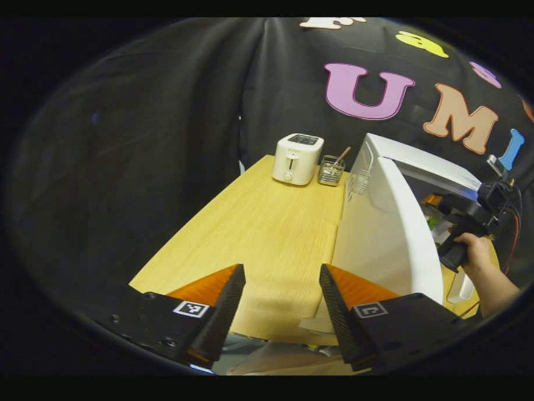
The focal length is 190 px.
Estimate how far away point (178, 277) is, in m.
0.285
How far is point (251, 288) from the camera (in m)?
0.302
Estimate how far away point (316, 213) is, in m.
0.518
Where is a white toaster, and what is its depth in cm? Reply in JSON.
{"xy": [298, 147], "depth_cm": 53.9}
